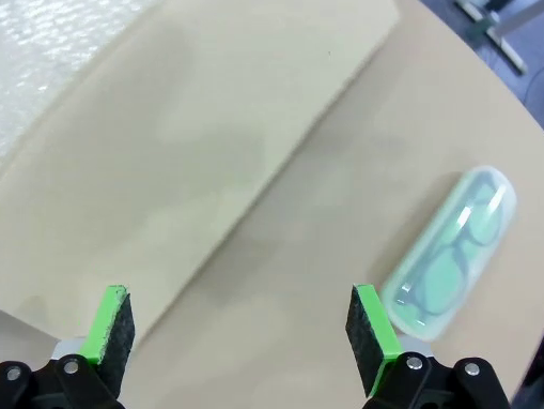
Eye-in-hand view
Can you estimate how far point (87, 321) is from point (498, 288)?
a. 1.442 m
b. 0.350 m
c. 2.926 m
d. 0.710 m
b
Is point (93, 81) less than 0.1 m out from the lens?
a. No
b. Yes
a
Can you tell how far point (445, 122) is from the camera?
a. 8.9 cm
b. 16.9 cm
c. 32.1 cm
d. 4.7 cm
c
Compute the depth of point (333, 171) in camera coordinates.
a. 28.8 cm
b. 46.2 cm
a
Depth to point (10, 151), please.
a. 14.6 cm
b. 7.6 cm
a
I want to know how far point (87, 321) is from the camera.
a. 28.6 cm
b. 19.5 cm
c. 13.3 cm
b
